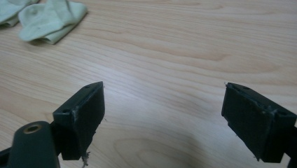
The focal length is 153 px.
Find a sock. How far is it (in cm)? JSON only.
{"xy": [52, 21], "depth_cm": 20.7}
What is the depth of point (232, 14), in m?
0.211
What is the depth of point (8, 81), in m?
0.172
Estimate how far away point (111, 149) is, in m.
0.125
